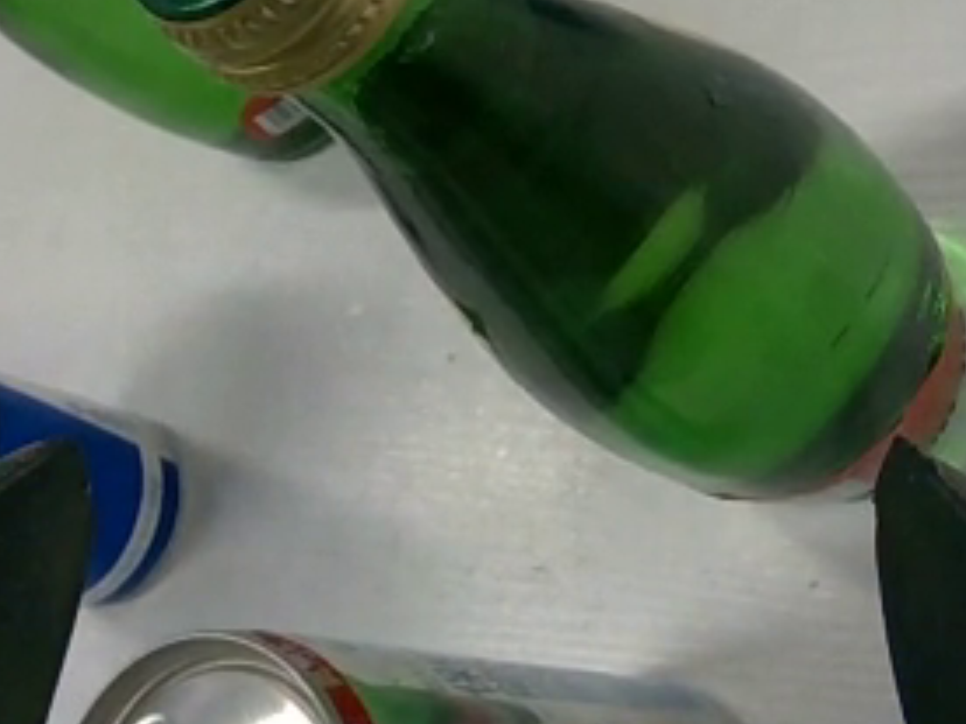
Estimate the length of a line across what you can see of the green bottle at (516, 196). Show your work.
Actual span ≈ 4.2 cm
Endpoints: (456, 301), (621, 16)
Span in the image = √((621 - 456)² + (301 - 16)²) = 329 px
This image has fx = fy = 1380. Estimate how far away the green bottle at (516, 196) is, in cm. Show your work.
Distance = focal length · actual span / span in the image = 1380 · 4.2 / 329 = 17.6 cm
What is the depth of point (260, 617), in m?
0.34
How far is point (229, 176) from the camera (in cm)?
39.0
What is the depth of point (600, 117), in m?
0.16
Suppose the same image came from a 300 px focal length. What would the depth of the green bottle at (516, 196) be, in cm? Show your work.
Distance = focal length · actual span / span in the image = 300 · 4.2 / 329 = 3.8 cm
